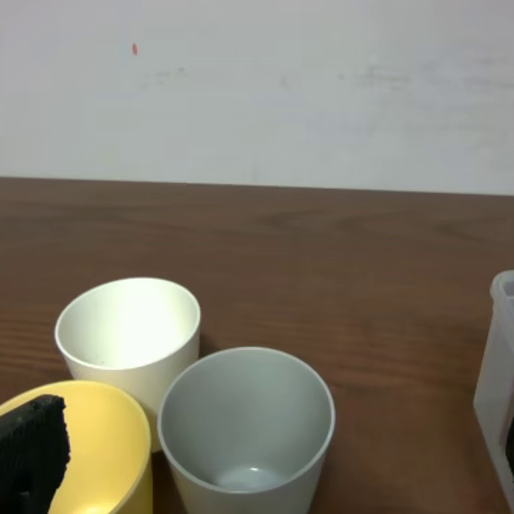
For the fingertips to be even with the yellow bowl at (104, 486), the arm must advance 87 mm.
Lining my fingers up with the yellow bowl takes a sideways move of 89 mm to the left.
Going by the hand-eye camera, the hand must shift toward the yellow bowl down.
